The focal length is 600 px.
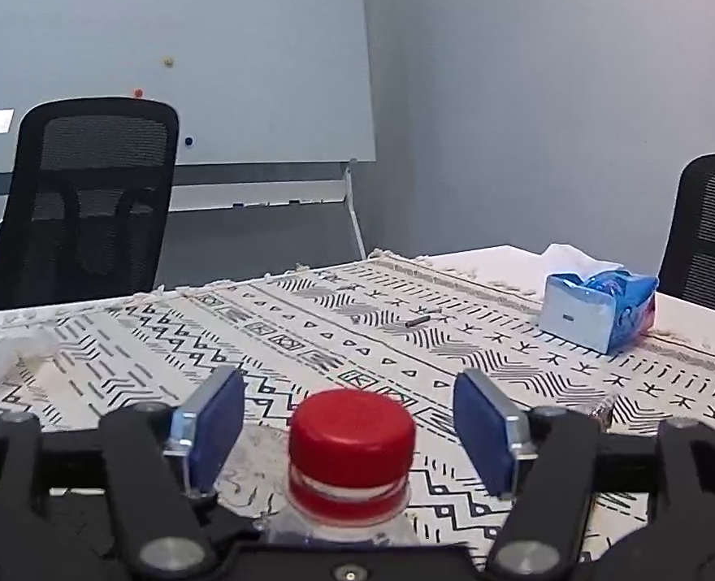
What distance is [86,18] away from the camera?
1.645 m

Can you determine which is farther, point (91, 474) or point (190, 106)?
point (190, 106)

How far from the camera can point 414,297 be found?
81.0cm

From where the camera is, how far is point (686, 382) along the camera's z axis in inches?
22.88

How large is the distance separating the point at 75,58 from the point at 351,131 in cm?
107.1

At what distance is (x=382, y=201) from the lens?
252.4 cm

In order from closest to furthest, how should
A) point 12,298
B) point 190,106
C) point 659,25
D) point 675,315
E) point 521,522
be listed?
point 521,522 < point 675,315 < point 12,298 < point 659,25 < point 190,106

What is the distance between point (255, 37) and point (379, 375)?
5.784 ft

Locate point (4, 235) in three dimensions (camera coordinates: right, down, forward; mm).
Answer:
(-717, -99, 1083)

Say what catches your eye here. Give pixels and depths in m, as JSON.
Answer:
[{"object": "red cap", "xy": [352, 435], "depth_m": 0.127}]

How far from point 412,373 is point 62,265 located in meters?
0.826

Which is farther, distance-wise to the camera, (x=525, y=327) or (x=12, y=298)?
(x=12, y=298)

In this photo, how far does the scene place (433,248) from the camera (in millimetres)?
2360

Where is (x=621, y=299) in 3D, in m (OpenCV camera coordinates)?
(0.300, 0.014, 0.648)

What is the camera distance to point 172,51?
183.5cm

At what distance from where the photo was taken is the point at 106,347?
0.582 m

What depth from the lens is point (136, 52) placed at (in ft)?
5.786
